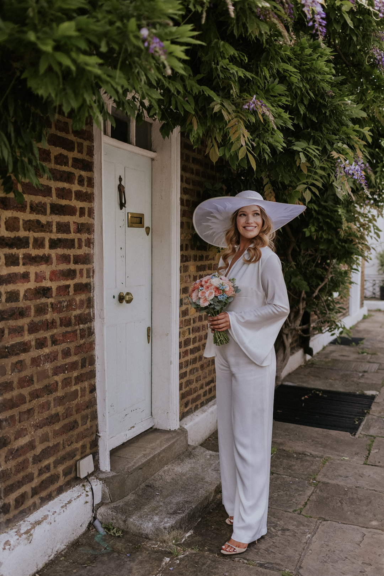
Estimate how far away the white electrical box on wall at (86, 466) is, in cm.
314.1
